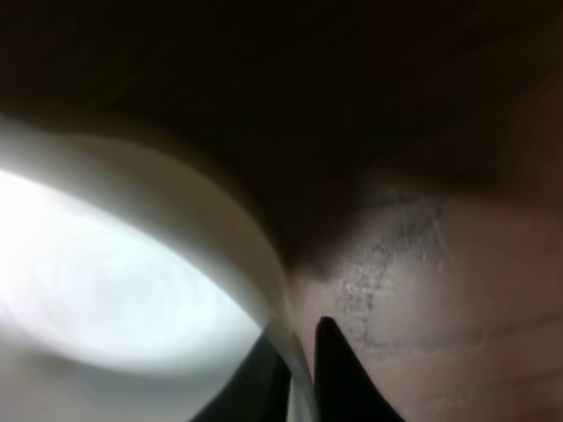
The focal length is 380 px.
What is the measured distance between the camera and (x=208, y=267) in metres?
0.109

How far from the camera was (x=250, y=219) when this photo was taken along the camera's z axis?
0.102m

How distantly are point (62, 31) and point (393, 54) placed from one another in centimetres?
7.4

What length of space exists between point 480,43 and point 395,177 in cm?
3.4

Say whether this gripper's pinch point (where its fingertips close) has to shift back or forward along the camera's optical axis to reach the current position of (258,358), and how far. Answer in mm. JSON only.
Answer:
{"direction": "back", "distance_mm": 21}

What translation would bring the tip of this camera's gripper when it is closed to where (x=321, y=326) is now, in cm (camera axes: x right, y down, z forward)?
(0.5, -0.7, -0.6)

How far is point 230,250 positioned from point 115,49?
0.184 ft

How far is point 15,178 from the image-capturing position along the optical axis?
10.4 cm

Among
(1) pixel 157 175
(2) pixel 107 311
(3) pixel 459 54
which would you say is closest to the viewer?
(3) pixel 459 54

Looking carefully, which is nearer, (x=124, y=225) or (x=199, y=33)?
(x=199, y=33)

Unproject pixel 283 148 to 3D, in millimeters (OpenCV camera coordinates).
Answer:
(1, -15, 92)

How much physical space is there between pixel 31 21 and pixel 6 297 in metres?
0.083

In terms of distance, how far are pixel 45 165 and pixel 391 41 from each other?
91 millimetres

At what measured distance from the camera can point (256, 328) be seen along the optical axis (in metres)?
0.117

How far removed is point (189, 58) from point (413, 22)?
0.161 ft

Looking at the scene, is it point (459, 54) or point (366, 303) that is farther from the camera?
point (366, 303)

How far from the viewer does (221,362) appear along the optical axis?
4.91 inches

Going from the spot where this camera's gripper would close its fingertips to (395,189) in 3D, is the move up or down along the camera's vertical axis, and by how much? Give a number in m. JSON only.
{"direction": "up", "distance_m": 0.040}

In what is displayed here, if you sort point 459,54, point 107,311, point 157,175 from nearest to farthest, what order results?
point 459,54, point 157,175, point 107,311

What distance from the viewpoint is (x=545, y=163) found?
8.6 centimetres

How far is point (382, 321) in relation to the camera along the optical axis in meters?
0.111

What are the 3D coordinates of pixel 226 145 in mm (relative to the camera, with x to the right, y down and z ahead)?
(-13, -16, 93)

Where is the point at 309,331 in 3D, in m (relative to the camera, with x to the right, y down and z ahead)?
(0.009, 0.037, 0.116)

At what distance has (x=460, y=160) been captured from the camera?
0.290ft

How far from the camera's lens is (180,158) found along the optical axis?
0.316 feet

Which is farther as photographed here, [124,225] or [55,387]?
[55,387]

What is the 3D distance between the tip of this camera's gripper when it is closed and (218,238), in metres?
0.036
